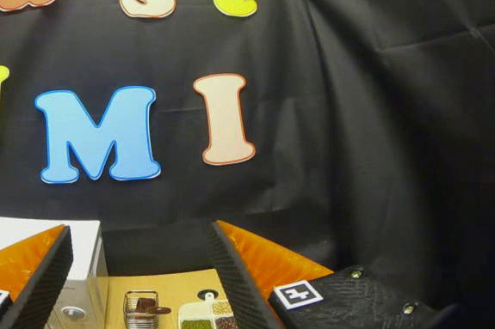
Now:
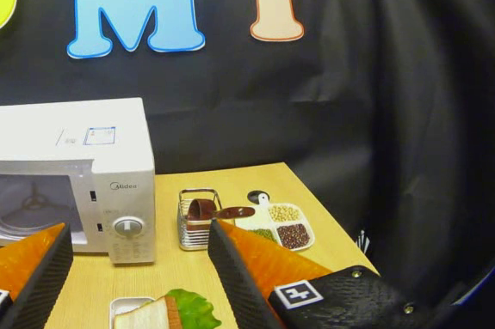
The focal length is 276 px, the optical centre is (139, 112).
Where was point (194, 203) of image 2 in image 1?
[140, 300]
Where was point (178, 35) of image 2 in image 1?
[136, 166]
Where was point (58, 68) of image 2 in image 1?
[33, 188]
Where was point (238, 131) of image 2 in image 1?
[193, 243]
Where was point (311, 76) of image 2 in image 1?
[264, 189]
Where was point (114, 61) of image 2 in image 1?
[80, 186]
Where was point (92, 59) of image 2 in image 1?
[62, 184]
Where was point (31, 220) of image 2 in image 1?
hidden
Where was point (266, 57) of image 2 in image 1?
[219, 176]
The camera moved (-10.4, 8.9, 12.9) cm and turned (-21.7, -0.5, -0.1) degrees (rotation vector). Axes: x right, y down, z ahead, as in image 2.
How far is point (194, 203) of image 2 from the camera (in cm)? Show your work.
Match in image 1: (140, 300)
Lens distortion: too large to triangulate
Estimated depth ≈ 49.9 cm
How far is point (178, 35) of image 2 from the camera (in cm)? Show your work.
Match in image 1: (136, 166)
Lens distortion: too large to triangulate
Estimated depth ≈ 67.9 cm
